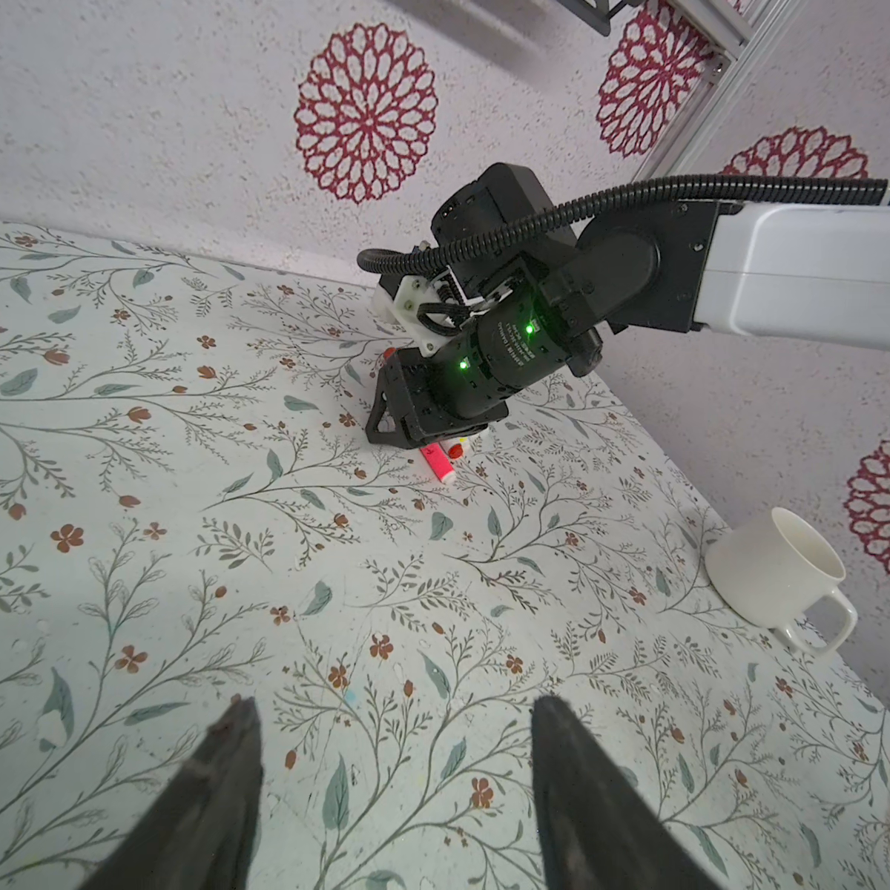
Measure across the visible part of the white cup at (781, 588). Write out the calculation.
Real span ≈ 11.0 cm
Edge pixels: (749, 621), (827, 542)
Apparent span = √((827 - 749)² + (621 - 542)²) = 111 px
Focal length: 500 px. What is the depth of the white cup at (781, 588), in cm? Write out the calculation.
Depth = focal length × real span / apparent span = 500 × 11.0 / 111 = 49.5 cm
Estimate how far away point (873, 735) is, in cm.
48.4
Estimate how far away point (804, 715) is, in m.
0.46
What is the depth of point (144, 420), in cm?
36.7
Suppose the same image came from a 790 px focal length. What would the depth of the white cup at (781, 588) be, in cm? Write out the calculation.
Depth = focal length × real span / apparent span = 790 × 11.0 / 111 = 78.3 cm
